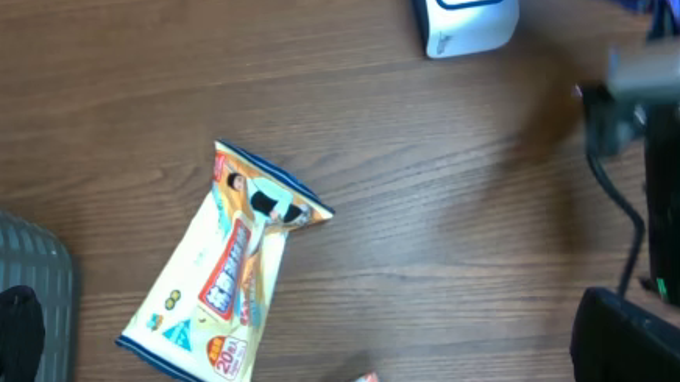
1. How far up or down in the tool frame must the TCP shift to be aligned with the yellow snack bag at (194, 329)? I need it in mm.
Down 289 millimeters.
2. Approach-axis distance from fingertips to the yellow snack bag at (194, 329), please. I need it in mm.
266 millimeters.
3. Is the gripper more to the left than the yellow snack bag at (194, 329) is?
No.
